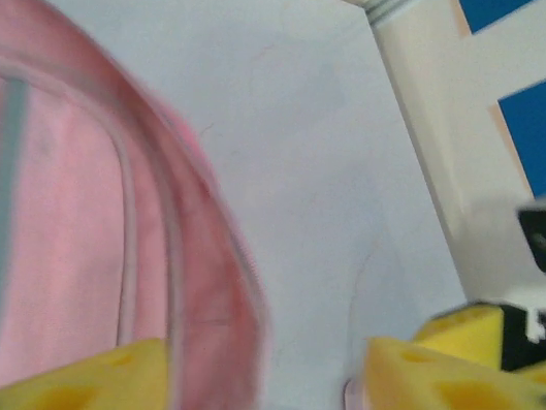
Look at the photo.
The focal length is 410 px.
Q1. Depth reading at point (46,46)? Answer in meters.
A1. Approximately 0.297 metres

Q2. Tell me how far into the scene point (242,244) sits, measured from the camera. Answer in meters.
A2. Approximately 0.374 metres

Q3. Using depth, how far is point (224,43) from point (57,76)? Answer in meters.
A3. Approximately 0.194 metres

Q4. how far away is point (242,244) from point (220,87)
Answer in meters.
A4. Approximately 0.163 metres

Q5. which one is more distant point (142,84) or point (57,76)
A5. Point (142,84)

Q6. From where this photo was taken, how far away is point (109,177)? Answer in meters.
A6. Approximately 0.305 metres

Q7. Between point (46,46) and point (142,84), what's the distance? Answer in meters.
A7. Approximately 0.078 metres

